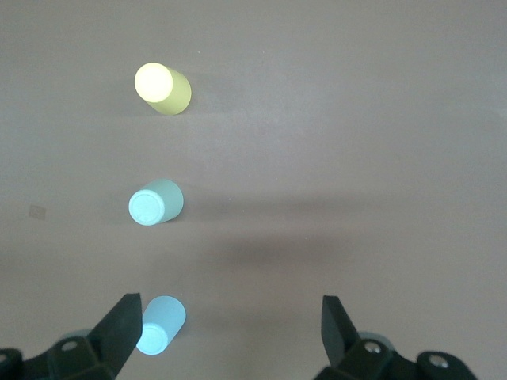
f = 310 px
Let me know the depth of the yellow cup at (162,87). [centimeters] 44.4 centimetres
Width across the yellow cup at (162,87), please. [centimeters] 6.4 centimetres
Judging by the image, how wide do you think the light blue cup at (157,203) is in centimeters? 6.3 centimetres
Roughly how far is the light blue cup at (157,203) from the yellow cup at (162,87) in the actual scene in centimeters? 17.2 centimetres
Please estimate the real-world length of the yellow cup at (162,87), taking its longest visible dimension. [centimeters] 9.6 centimetres
